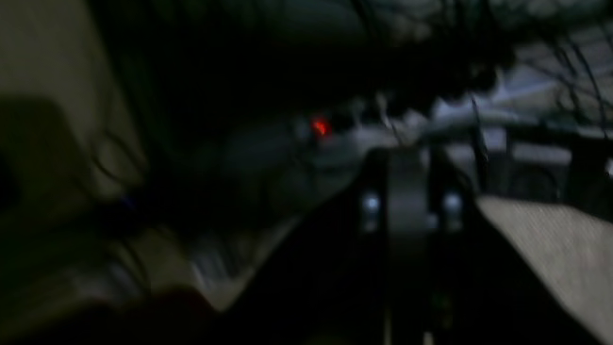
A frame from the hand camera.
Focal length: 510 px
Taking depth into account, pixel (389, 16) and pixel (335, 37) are 6 centimetres apart.
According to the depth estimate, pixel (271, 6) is 47 centimetres from the camera.
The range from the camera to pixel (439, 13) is 45 centimetres.
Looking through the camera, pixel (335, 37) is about 46 centimetres away.
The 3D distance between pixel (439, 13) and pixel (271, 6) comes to 15 centimetres.
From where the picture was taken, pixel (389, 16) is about 47 centimetres away.
